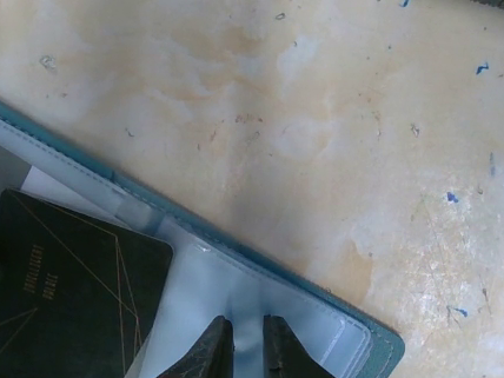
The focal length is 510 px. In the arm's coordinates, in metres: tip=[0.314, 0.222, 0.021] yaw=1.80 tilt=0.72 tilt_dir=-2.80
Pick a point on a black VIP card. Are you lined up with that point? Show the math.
Black VIP card: at (63, 327)
Where the gripper would land if lowered vertically: (252, 317)
Gap right in the picture: about -0.056 m
Gap up in the picture: about -0.003 m
Picture right, in the arm's axes = (cos(yaw), sin(yaw)) = (cos(1.80), sin(1.80)) = (-0.227, 0.974)
Picture up, in the arm's axes = (-sin(yaw), cos(yaw)) = (-0.974, -0.227)
Move = gap right * picture right + gap up * picture up = -0.056 * (-0.227, 0.974) + (-0.003) * (-0.974, -0.227) = (0.016, -0.054) m
Target = tip + move = (0.314, 0.222) + (0.016, -0.054) = (0.330, 0.168) m
Distance to move = sqrt(0.016^2 + (-0.054)^2) = 0.056 m
Lined up (within 0.02 m)? 0.056 >= 0.02, so no
